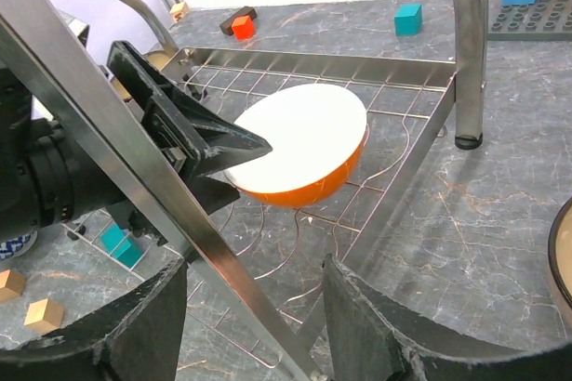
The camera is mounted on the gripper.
(1) If a tag for the gripper must sit beside it facing the wooden cube at column 1, row 287, should it go on the gripper's left or right side?
Solution: left
(2) Would it be wrong to say the gripper is to the left of the wooden cube at column 1, row 287 in the wrist camera image?
Solution: yes
